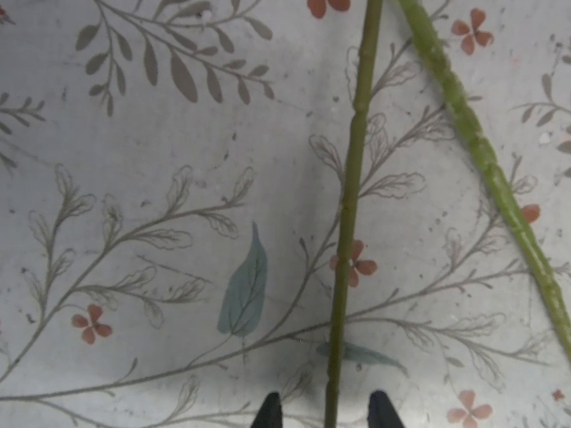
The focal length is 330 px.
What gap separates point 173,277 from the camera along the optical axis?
11.3 cm

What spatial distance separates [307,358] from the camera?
11.0cm

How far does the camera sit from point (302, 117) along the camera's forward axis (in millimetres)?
104

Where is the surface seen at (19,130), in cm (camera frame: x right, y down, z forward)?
(-8.1, -2.4, 11.4)

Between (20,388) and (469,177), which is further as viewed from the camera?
(20,388)

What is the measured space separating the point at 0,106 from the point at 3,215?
0.032 metres

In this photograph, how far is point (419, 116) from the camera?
100 mm

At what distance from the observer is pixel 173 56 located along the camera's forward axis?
4.22 inches

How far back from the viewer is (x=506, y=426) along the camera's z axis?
10.4 cm

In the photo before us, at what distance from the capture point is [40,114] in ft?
0.371

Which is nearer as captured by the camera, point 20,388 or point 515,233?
point 515,233

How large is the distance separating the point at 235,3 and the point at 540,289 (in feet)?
0.418

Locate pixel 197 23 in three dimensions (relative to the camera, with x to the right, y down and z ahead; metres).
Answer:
(-0.026, -0.054, 0.106)

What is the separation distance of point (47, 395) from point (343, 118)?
130mm

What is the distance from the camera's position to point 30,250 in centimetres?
11.7

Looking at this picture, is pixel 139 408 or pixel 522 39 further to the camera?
pixel 139 408

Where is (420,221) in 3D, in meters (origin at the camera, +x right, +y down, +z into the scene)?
(0.044, 0.002, 0.102)

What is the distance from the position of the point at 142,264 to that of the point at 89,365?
37mm

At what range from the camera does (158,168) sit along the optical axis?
0.110 m

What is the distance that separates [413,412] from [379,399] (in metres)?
0.033
